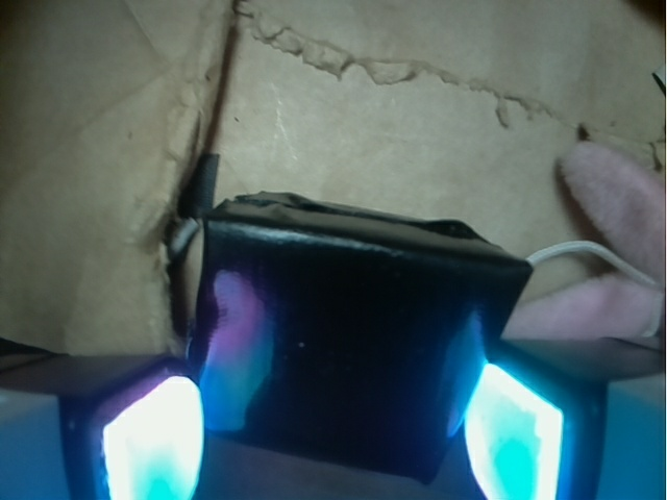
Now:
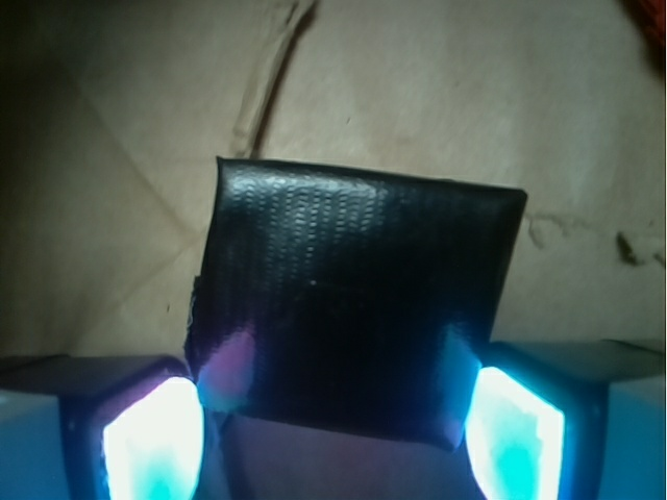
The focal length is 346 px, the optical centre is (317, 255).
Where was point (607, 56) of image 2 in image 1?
out of view
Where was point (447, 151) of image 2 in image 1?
[429, 24]
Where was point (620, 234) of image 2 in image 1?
[581, 126]
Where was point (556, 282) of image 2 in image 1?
[514, 162]
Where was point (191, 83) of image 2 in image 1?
out of view
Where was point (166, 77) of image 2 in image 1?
out of view
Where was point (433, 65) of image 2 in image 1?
out of view
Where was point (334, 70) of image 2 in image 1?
out of view
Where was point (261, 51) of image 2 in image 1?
out of view
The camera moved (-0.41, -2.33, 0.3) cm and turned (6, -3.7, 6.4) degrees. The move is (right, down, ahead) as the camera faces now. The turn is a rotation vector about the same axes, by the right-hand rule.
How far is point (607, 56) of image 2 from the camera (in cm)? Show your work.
Match in image 1: out of view, so can't triangulate
Depth by eye ≈ 6.9 cm
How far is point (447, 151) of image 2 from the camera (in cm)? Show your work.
Match in image 1: (429, 24)
Lens distortion: too large to triangulate
Depth by eye ≈ 7.3 cm
